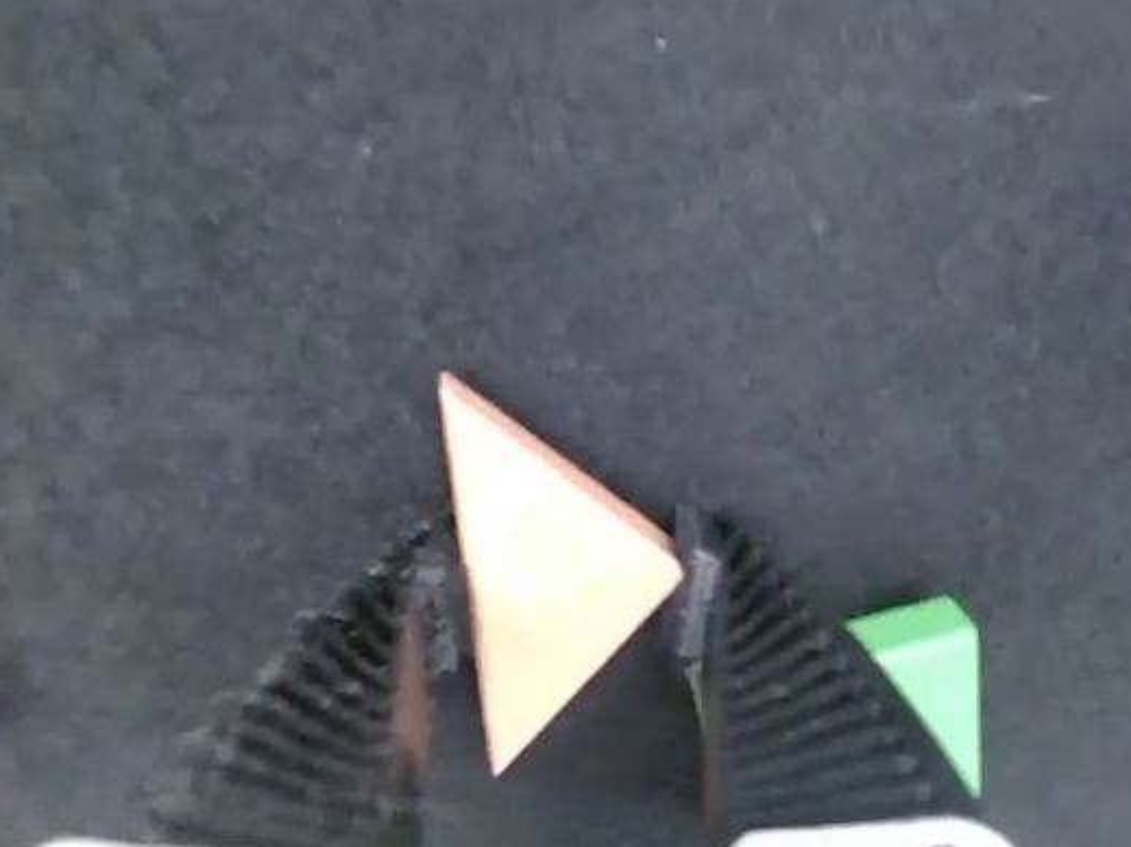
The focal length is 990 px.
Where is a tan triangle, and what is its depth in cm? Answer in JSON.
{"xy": [569, 569], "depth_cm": 11.6}
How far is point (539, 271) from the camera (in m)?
0.120
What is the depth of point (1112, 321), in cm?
13.3
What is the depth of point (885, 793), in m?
0.085
